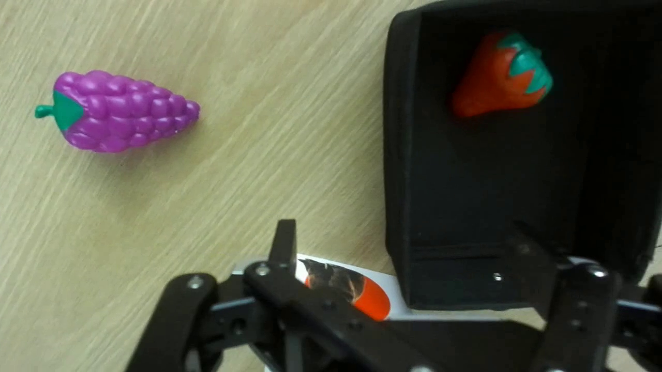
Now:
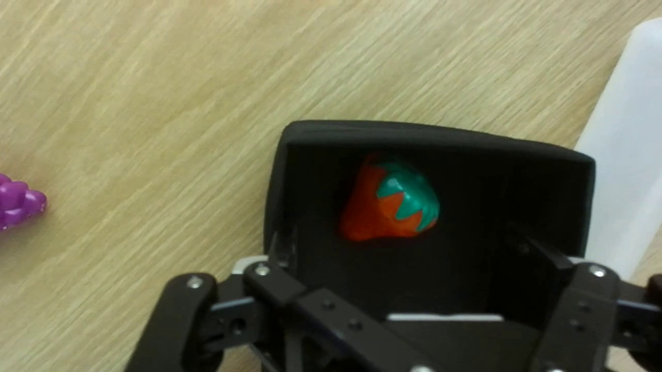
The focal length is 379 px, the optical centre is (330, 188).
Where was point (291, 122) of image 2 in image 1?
[398, 12]
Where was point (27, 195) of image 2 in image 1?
[187, 105]
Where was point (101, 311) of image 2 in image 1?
[247, 202]
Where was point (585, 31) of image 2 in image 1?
out of view
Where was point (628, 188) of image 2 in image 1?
out of view
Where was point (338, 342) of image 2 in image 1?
on the gripper
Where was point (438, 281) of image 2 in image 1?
[537, 152]
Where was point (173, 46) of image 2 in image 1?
out of view
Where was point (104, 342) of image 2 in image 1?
[251, 228]
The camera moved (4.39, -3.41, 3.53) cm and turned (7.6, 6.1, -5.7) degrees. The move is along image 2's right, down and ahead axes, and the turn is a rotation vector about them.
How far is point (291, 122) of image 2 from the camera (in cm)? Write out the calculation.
Same point in image 1: (398, 12)
Lens distortion: small
Corrected for the turn = (398, 12) rotated by (-7.6, -6.1, 5.7) degrees = (368, 77)
Shift in x = 368 - 291 = 77 px
Pixels from centre = 368 - 330 = 38 px
Depth = (focal length * move right - pixels from centre * move ahead) / shift = (379 * 4.39 - 38 * 3.53) / 77 = (1663.81 - 134.14) / 77 = 1529.67 / 77 = 19.9 cm
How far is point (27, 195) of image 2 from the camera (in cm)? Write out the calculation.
Same point in image 1: (187, 105)
Lens distortion: small
Corrected for the turn = (187, 105) rotated by (-7.6, -6.1, 5.7) degrees = (150, 138)
Shift in x = 150 - 27 = 123 px
Pixels from centre = 150 - 330 = -180 px
Depth = (focal length * move right - pixels from centre * move ahead) / shift = (379 * 4.39 - (-180) * 3.53) / 123 = (1663.81 - (-635.4)) / 123 = 2299.21 / 123 = 18.7 cm
